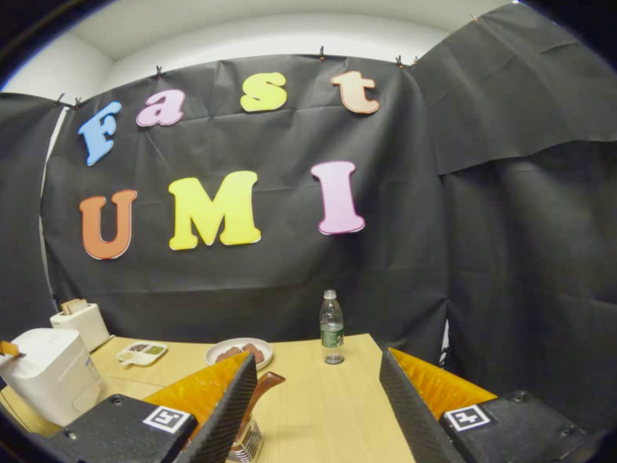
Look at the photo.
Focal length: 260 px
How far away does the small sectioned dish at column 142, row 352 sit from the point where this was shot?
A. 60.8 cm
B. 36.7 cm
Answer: A. 60.8 cm
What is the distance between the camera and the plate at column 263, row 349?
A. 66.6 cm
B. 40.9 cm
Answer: A. 66.6 cm
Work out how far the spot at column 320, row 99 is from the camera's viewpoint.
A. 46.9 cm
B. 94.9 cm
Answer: B. 94.9 cm
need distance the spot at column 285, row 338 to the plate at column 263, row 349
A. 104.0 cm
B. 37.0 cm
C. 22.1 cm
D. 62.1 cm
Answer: C. 22.1 cm
